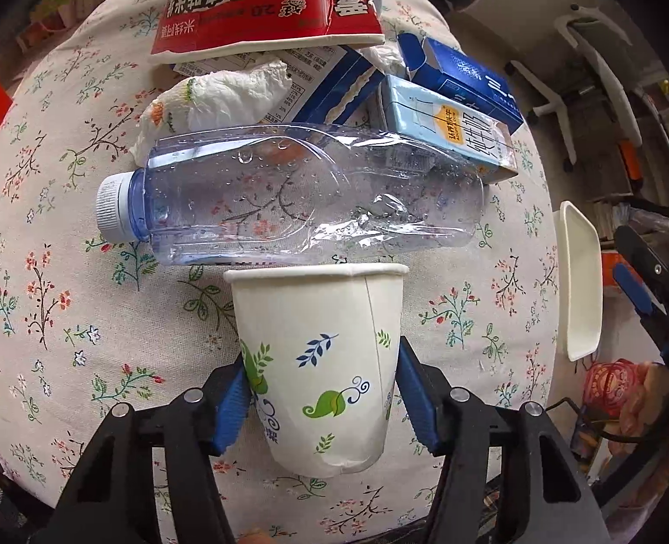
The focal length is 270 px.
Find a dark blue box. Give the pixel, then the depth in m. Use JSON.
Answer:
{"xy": [462, 73], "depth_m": 0.145}

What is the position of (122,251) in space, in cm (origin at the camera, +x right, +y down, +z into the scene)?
(-10.8, -1.1, 10.4)

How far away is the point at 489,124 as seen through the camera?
15.3cm

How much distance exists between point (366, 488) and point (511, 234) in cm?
23.1

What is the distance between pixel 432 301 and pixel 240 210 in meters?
0.125

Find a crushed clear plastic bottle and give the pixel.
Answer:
[288, 194]

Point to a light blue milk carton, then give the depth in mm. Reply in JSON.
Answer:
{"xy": [453, 125], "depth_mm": 143}

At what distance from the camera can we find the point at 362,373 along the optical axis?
8.2cm

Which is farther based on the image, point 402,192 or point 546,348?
point 546,348

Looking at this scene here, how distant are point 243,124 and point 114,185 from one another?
0.198 ft

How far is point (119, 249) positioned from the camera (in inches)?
4.07

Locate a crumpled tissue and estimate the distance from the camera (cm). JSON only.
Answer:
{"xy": [220, 99], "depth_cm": 8.4}

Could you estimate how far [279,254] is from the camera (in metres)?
0.088

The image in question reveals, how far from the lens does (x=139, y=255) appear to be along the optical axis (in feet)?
0.353

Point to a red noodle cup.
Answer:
(268, 21)

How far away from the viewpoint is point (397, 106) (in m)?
0.127

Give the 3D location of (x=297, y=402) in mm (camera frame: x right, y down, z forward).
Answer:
(-12, 43, 80)

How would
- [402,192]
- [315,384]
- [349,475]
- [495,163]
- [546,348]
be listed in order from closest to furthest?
[315,384] < [402,192] < [349,475] < [495,163] < [546,348]

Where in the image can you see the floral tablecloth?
[73,294]

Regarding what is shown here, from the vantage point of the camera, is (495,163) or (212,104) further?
(495,163)

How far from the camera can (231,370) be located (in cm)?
9.1

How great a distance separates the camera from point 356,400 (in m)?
0.083
